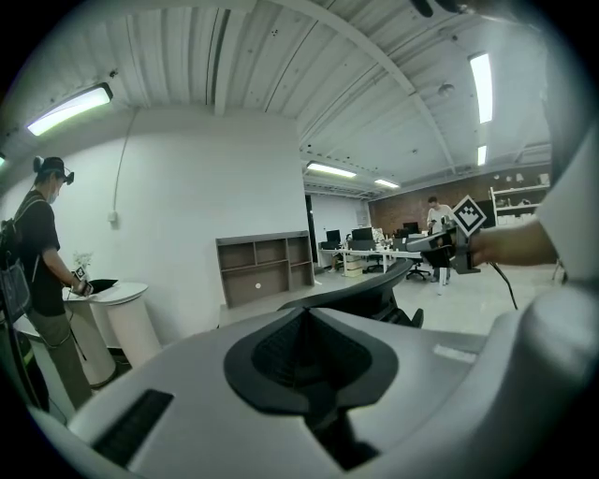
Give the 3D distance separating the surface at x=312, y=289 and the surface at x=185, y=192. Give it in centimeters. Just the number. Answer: 156.5
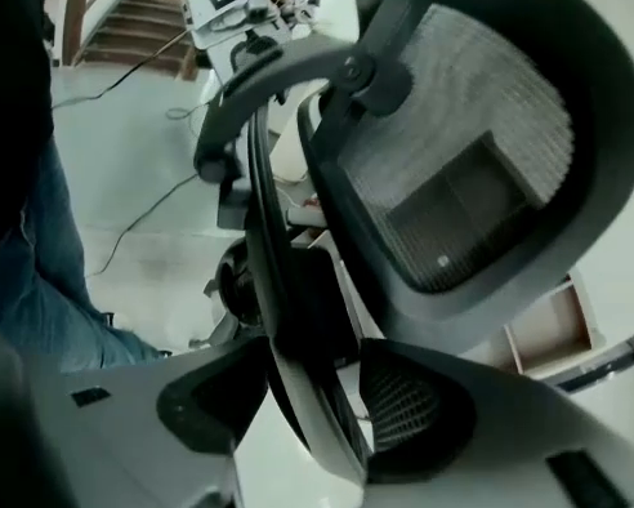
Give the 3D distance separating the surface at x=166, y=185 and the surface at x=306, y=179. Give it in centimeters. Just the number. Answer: 101.8
